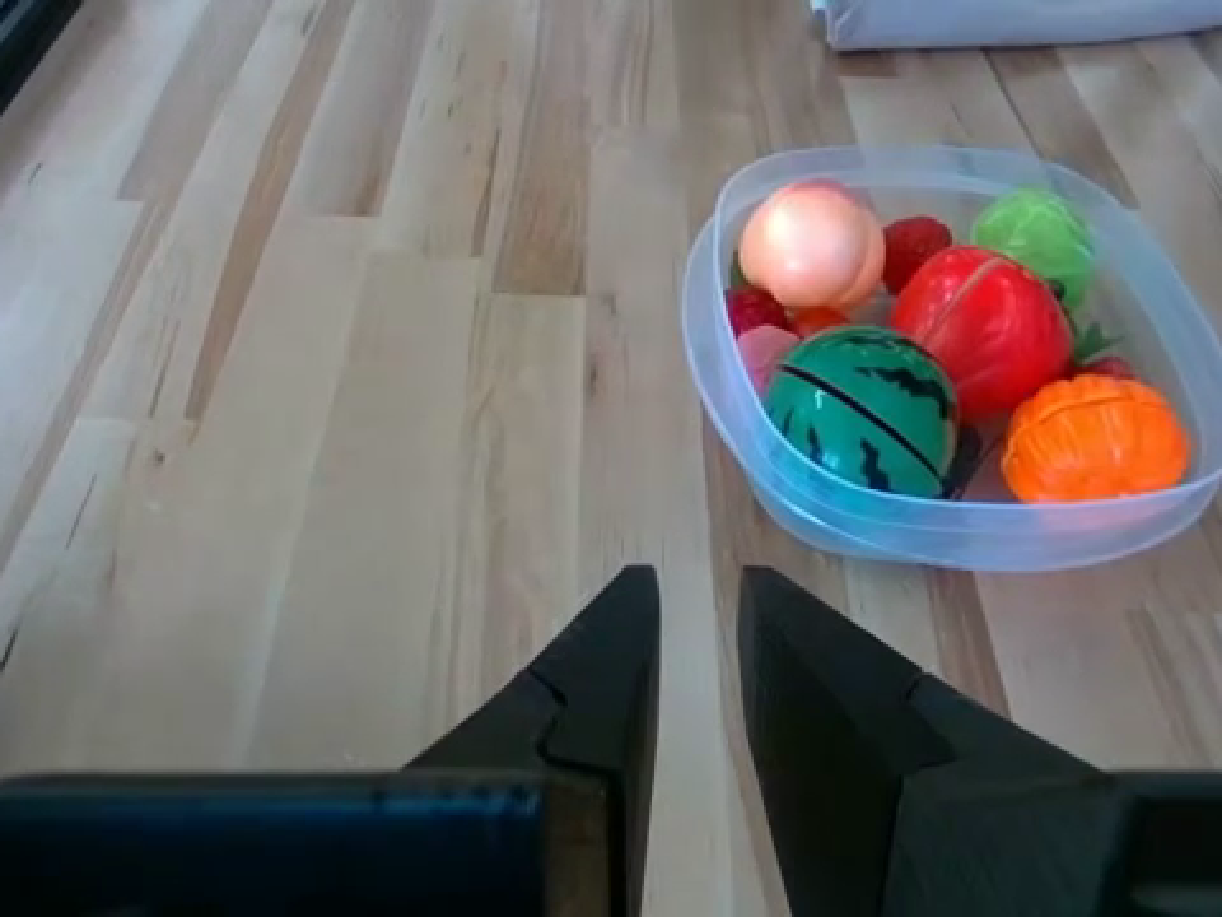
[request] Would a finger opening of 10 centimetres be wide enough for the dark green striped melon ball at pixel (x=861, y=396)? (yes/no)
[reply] yes
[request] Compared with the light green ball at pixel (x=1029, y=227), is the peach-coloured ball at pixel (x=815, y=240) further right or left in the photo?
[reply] left
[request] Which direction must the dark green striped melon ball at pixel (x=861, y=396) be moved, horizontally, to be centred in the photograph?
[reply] left
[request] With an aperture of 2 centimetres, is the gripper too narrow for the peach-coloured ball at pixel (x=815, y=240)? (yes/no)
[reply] yes
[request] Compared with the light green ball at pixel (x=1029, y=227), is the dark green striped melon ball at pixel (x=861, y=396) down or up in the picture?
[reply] down
